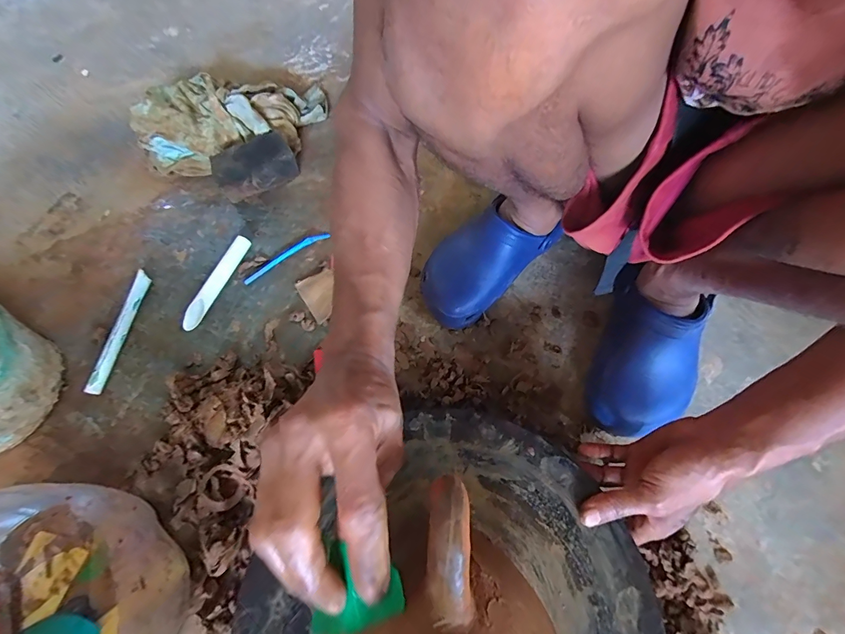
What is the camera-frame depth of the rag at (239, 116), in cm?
65.8
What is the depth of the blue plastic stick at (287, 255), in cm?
56.9
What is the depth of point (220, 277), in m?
0.542
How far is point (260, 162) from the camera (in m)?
0.594
